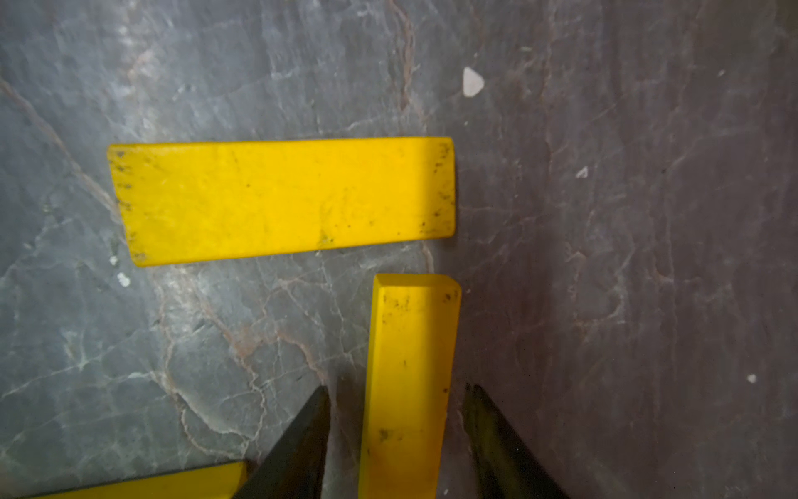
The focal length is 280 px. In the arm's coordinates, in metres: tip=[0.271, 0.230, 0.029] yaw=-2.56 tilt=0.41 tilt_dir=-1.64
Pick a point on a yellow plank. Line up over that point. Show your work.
Yellow plank: pixel (410, 366)
Going straight down, the gripper lands at: (396, 404)
Gap right in the image ≈ 0.002 m
Gap up in the image ≈ 0.017 m
Image right, in the arm's axes = (cos(yaw), sin(yaw)) = (cos(-2.56), sin(-2.56)) = (-0.836, -0.549)
Image up, in the arm's axes = (-sin(yaw), cos(yaw)) = (0.549, -0.836)
Move = gap right × image right + gap up × image up = 0.002 × (-0.836, -0.549) + 0.017 × (0.549, -0.836) = (0.008, -0.015) m
New position = tip + move = (0.271, 0.230) + (0.008, -0.015) = (0.279, 0.215) m
Length of the move = √(0.008² + (-0.015)²) = 0.017 m
Lined up before the move (within 0.02 m)? 0.017 < 0.02, so yes
